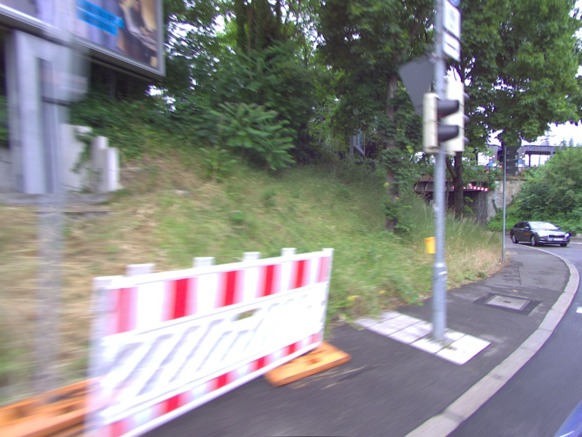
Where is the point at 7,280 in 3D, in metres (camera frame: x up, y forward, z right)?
(-0.60, 3.80, -2.85)

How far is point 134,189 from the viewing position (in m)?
6.89

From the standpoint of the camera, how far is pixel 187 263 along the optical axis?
4911 mm

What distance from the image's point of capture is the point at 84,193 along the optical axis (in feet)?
23.8

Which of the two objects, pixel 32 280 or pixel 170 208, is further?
pixel 170 208

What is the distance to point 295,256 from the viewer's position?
589 cm

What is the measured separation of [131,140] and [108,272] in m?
4.39

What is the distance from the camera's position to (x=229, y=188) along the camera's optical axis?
776 cm

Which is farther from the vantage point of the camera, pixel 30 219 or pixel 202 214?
pixel 202 214

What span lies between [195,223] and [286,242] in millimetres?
1790

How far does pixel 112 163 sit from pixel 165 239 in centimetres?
225

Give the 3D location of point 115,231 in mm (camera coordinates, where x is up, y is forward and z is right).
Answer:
(-192, 5718, -2698)

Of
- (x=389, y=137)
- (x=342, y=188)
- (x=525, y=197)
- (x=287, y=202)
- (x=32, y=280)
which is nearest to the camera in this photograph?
(x=32, y=280)

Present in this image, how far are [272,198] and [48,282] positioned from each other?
462 centimetres

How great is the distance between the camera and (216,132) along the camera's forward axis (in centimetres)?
879

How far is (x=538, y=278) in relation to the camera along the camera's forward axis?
8498 mm

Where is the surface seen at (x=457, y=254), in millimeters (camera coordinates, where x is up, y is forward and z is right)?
(-861, 8784, 4129)

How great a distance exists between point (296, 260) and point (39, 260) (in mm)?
3325

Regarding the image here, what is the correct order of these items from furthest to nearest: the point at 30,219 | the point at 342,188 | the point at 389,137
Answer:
1. the point at 342,188
2. the point at 389,137
3. the point at 30,219

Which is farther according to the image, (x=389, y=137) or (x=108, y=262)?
(x=389, y=137)

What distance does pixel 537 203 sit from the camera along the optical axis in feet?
105

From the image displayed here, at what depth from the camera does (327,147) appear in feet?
54.1

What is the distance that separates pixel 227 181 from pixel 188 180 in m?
0.83
